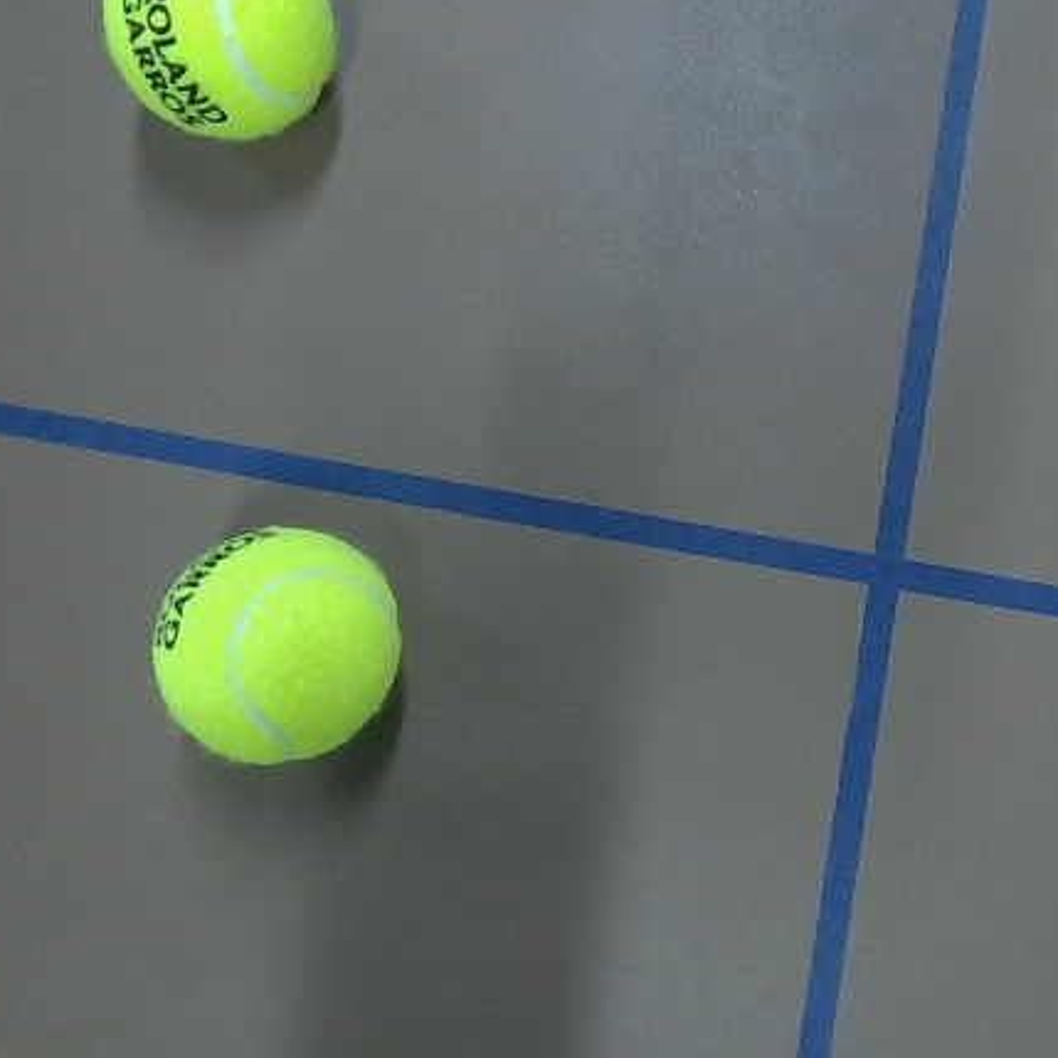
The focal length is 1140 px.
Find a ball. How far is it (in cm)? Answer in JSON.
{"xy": [215, 8], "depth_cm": 33.3}
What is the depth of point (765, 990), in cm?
35.9
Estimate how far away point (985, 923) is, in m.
0.36
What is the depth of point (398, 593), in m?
0.38
